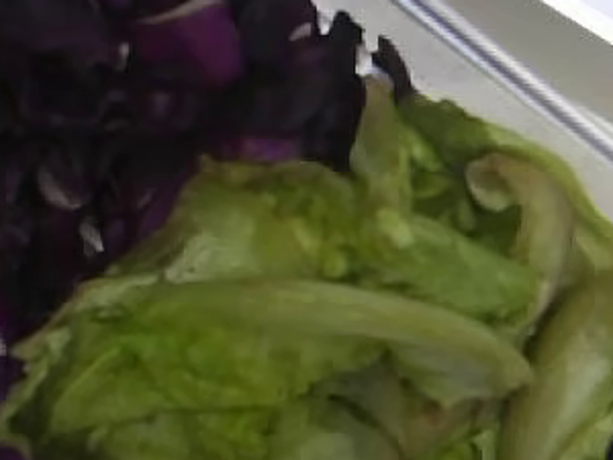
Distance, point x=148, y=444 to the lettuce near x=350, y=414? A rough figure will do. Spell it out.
four centimetres

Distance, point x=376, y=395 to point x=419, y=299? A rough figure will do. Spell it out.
two centimetres

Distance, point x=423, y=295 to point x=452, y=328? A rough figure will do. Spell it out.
one centimetre

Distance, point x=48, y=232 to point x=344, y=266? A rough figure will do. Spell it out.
six centimetres

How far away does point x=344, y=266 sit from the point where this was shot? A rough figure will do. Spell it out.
seventeen centimetres

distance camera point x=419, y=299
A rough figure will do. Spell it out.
eighteen centimetres

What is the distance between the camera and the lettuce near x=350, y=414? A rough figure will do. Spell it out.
eighteen centimetres

